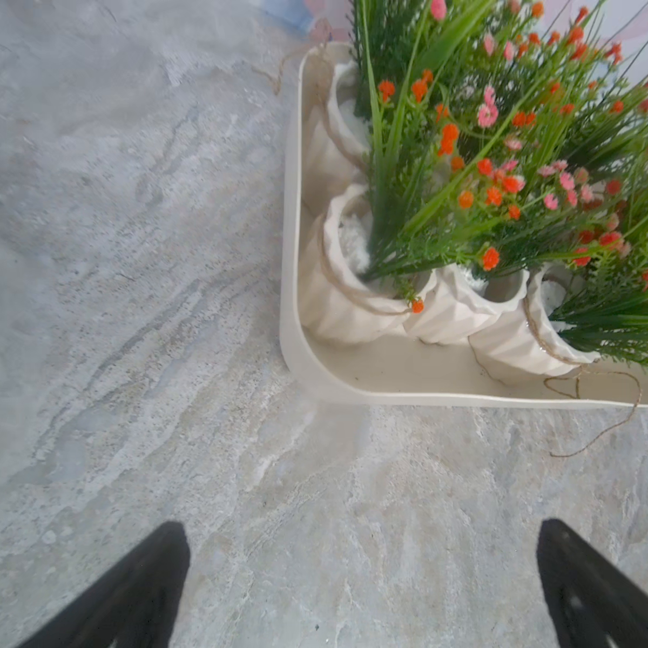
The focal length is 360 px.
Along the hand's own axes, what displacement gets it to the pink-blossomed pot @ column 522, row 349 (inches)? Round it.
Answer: right: 5 inches, down: 3 inches, forward: 8 inches
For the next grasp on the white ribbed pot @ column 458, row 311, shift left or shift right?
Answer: right
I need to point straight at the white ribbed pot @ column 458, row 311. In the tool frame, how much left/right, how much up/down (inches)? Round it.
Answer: right: 3 inches, down: 1 inch
